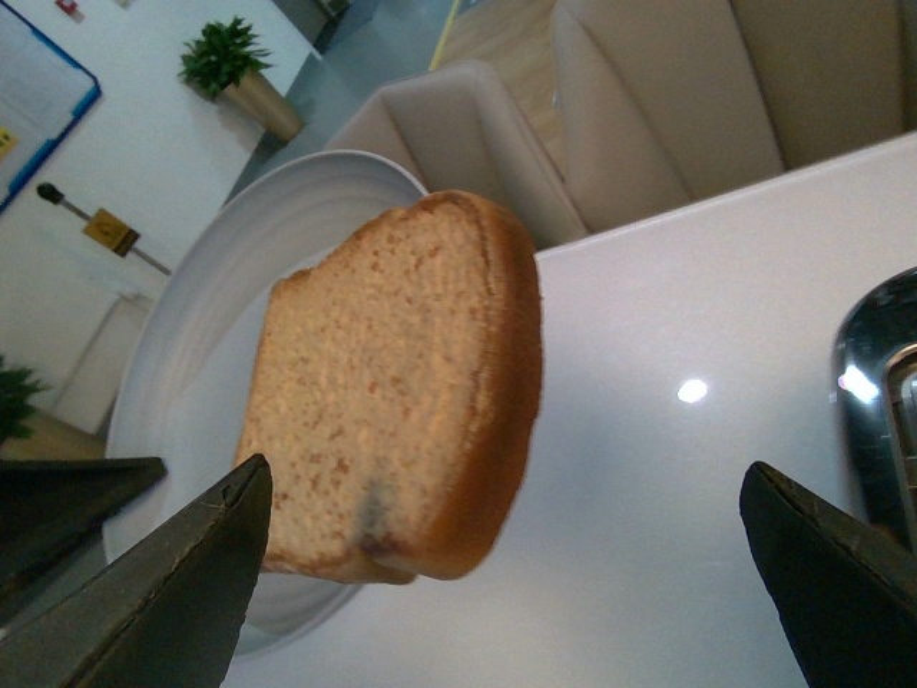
Tell me whether the bread is left or right of the end effector. -> Left, I think.
How far back from the lens is the bread? -> I'd estimate 14.0 centimetres.
If the gripper were to line up with the plate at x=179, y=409, would it shift left or right? -> Left!
What's the remaining forward stroke to the plate? -> Approximately 14.6 centimetres.
